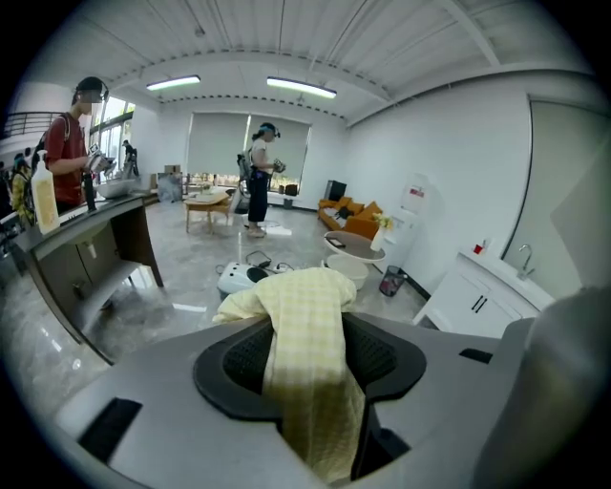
the point at (201, 313) observed depth:
0.81 metres
camera range to the point at (374, 204):
2.38 metres
the point at (374, 204)–the point at (376, 130) distance:
1.68 metres
the point at (376, 130) depth estimate:
2.38 metres
spatial distance the point at (201, 313) to the point at (399, 279):
1.76 metres
